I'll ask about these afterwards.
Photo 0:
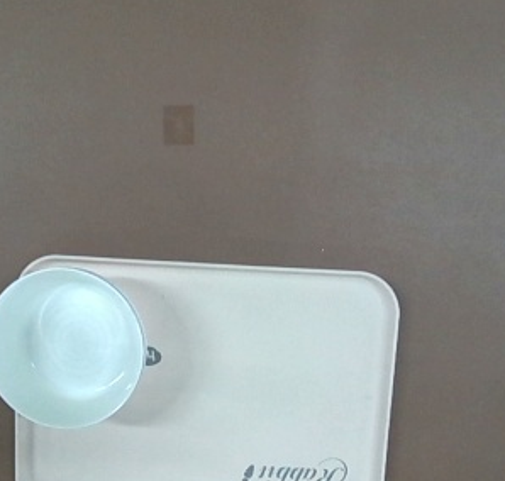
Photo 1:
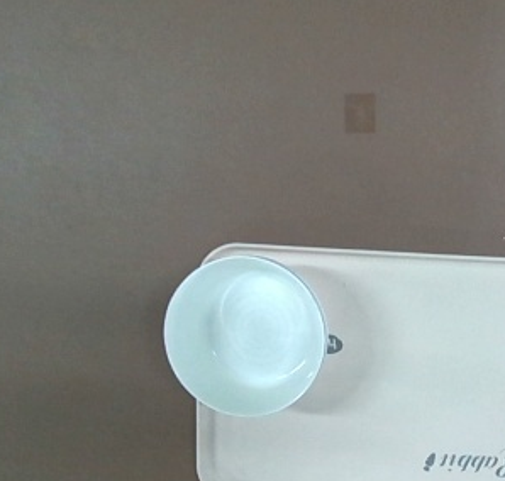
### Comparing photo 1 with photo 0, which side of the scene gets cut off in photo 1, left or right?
right

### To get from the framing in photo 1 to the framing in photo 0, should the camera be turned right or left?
right

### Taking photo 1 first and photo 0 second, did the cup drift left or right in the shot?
left

